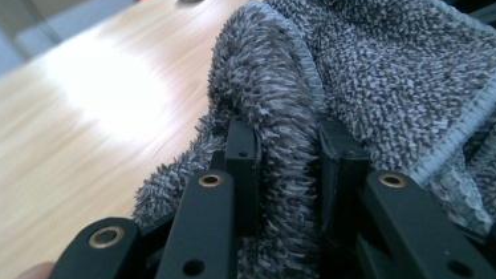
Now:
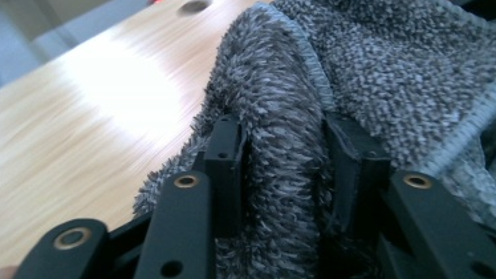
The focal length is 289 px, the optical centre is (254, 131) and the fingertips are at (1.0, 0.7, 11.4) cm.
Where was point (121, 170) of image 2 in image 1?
[122, 165]
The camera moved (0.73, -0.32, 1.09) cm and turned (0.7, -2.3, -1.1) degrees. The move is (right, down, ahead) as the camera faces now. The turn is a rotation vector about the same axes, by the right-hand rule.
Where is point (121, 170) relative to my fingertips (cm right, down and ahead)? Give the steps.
In image 1: (122, 165)
Lens distortion: small
With the camera's turn undone = (122, 165) rotated by (-0.7, 2.3, 1.1) degrees = (135, 166)
Shift in x = 135 − 121 = 14 px
Pixels from centre = 135 − 254 = -119 px
Depth = (focal length × move right − pixels from centre × move ahead) ÷ shift = (289 × 0.73 − (-119) × 1.09) ÷ 14 = (210.97 − (-129.71)) ÷ 14 = 340.68 ÷ 14 = 24.3 cm
Right of the camera = (x − centre x) × depth ÷ focal length = (121 − 254) × 24.3 ÷ 289 = -11.2 cm
Down from the camera = (y − centre y) × depth ÷ focal length = (170 − 131) × 24.3 ÷ 289 = 3.3 cm
Offset = (right, down, depth) − fingertips = (-11.2, 3.3, 24.3) − (1.0, 0.7, 11.4) = (-12.2, 2.6, 12.9) cm
Is that point where the fingertips would close? no
